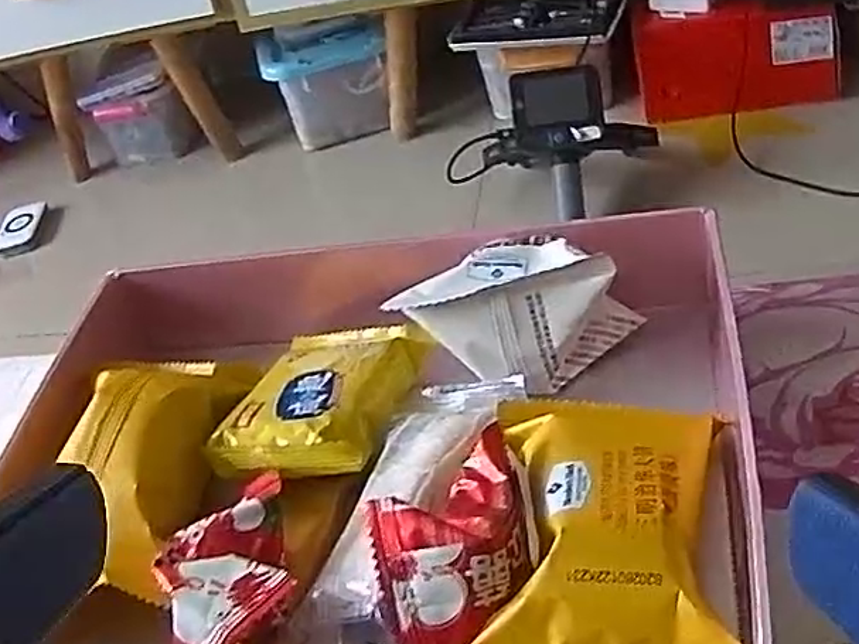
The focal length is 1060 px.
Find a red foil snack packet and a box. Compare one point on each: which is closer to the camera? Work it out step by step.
Red foil snack packet: at (456, 564), depth ~ 26.4 cm
Box: at (221, 309), depth ~ 43.2 cm
Compare the depths: 26.4 < 43.2
Closer: red foil snack packet
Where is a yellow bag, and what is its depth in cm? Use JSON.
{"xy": [150, 416], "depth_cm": 35.0}
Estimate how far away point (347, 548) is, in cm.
30.0
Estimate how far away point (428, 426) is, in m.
0.343
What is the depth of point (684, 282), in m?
0.399
